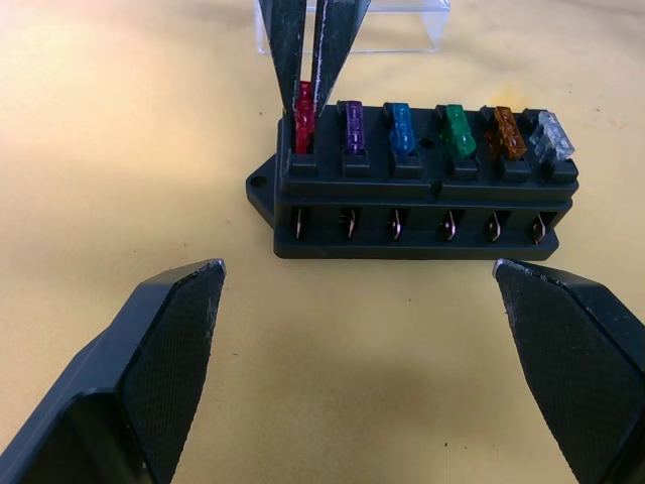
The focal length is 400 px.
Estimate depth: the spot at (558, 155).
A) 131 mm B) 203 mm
A)
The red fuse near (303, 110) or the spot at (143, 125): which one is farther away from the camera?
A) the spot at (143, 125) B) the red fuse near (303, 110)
A)
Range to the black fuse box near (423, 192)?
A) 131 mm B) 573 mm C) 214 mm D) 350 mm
A)
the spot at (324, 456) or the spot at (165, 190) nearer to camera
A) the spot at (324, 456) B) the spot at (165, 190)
A)
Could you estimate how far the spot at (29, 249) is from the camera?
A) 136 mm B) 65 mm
A)
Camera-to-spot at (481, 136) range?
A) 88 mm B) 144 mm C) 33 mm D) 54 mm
B)
